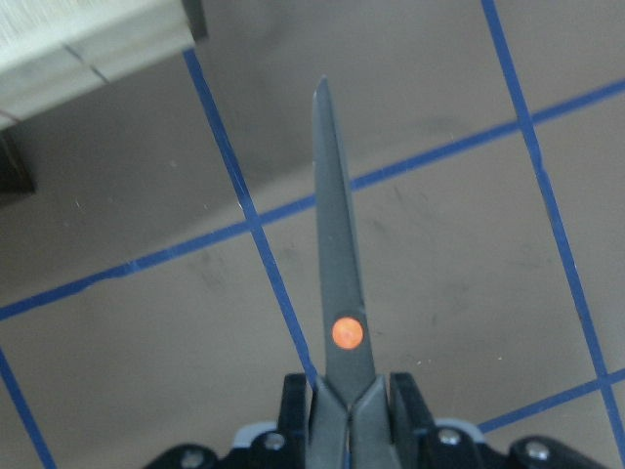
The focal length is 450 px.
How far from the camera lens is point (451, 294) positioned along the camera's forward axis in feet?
1.267

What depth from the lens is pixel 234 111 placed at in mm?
363

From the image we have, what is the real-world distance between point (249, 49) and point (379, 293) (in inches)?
8.85

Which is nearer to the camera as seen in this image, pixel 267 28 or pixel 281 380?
pixel 267 28

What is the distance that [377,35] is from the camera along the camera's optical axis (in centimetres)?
36.2

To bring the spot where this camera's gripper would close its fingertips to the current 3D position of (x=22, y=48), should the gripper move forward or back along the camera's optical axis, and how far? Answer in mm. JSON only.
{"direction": "forward", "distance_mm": 36}

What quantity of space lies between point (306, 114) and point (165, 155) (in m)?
0.118

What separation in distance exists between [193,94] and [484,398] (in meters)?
0.356

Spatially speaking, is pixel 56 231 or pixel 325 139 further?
pixel 56 231

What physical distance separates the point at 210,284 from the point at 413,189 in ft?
0.611

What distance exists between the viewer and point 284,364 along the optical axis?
38.7cm

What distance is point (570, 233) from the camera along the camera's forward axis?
385mm

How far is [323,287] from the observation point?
5.75 inches

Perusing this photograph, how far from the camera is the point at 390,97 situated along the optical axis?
36.7 cm

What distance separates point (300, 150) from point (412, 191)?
0.324 feet

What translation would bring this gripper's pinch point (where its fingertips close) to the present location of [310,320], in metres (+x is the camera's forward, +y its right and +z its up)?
(0.223, -0.015, -0.014)

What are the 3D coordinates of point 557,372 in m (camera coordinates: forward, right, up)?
(0.397, 0.214, -0.120)

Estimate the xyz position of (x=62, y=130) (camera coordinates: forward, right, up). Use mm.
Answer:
(359, -199, 84)

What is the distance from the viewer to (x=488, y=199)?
37.9 cm

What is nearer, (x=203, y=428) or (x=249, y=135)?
(x=249, y=135)

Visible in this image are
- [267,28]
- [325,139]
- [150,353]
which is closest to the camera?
[325,139]

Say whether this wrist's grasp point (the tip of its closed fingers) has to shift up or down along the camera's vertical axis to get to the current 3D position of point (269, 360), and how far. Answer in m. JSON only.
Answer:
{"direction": "down", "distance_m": 0.048}

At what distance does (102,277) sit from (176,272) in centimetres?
6.1

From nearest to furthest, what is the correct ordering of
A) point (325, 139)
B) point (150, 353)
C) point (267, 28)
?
point (325, 139) < point (267, 28) < point (150, 353)

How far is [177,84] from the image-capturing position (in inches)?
14.15

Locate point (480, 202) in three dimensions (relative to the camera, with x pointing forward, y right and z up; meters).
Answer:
(0.379, 0.140, 0.028)

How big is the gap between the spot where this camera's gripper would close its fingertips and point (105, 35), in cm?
19.1
